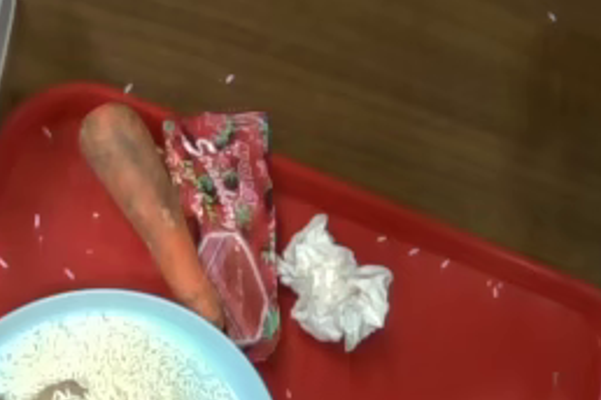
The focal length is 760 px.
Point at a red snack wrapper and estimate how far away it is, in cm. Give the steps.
Pixel: (215, 145)
Endpoints: (214, 113), (231, 338)
Size in the image = √((231 − 214)² + (338 − 113)²) = 226 px
Actual size ≈ 12.0 cm
Distance from the camera = focal length × actual size ÷ size in the image = 760 × 12.0 ÷ 226 = 40.4 cm
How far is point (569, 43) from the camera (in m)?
0.515
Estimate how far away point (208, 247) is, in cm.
39.9
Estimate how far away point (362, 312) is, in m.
0.377
